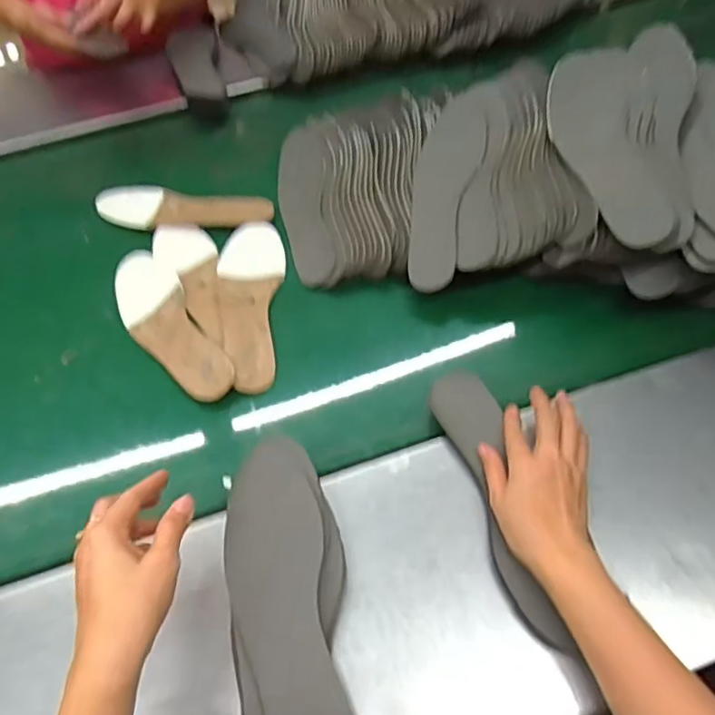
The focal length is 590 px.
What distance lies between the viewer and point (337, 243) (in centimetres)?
73.2

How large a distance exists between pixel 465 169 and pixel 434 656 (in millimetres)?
524

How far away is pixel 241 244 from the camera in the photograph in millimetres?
756

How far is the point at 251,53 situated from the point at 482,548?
2.932 feet

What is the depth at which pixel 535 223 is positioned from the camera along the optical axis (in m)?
0.650

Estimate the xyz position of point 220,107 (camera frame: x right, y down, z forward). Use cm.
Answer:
(-21.7, -39.5, 92.4)

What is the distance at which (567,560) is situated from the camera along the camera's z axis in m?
0.449

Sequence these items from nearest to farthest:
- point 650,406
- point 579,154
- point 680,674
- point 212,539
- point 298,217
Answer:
point 680,674, point 212,539, point 650,406, point 579,154, point 298,217

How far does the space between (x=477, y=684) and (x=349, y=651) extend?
102 mm

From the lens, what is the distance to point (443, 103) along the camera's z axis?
29.85 inches

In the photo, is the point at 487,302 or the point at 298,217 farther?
the point at 298,217

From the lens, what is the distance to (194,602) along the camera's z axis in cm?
49.4

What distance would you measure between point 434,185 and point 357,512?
0.401 metres

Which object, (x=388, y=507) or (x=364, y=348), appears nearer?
(x=388, y=507)

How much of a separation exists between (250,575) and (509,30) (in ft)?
2.958

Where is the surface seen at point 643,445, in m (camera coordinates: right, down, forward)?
(0.273, 0.084, 0.557)

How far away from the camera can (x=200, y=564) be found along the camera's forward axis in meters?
0.506

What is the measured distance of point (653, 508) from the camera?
1.719 feet

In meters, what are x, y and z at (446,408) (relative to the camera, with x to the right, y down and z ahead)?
(0.089, 0.051, 0.582)

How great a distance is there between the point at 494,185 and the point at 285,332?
0.981 feet

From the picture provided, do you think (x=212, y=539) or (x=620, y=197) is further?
(x=620, y=197)

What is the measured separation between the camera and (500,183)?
681 mm

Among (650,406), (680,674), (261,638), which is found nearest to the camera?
(680,674)
